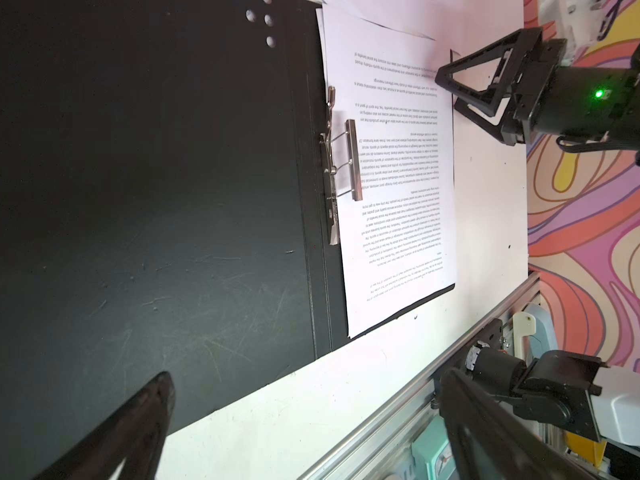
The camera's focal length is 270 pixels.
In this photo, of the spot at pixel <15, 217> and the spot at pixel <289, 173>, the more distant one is the spot at pixel <289, 173>.
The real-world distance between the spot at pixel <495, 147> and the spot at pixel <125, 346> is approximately 22 inches.
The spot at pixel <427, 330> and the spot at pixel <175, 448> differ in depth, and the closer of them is the spot at pixel <175, 448>.
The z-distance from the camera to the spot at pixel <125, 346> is 7 inches.
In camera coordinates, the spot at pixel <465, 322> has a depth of 17 inches.
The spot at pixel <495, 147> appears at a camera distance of 18 inches.
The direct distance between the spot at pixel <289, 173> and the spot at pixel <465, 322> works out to 15 inches.
